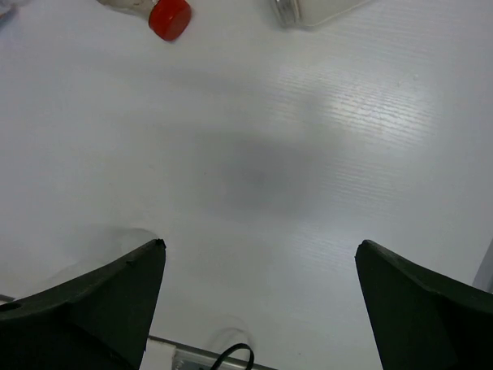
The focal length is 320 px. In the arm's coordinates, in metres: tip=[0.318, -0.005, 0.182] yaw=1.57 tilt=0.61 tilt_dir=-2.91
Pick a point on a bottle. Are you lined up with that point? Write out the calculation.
Bottle: at (168, 16)
Going straight down, the gripper lands at: (290, 170)
Gap right in the image ≈ -0.107 m
Gap up in the image ≈ 0.142 m
Image right, in the arm's axes = (cos(yaw), sin(yaw)) = (cos(1.57), sin(1.57)) = (0.001, 1.000)
Image up, in the arm's axes = (-sin(yaw), cos(yaw)) = (-1.000, 0.001)
Move = gap right × image right + gap up × image up = -0.107 × (0.001, 1.000) + 0.142 × (-1.000, 0.001) = (-0.142, -0.107) m
Goal = tip + move = (0.318, -0.005) + (-0.142, -0.107) = (0.176, -0.112) m
Distance to move = √((-0.142)² + (-0.107)²) = 0.178 m
Lined up (within 0.02 m)? 0.178 ≥ 0.02, so no
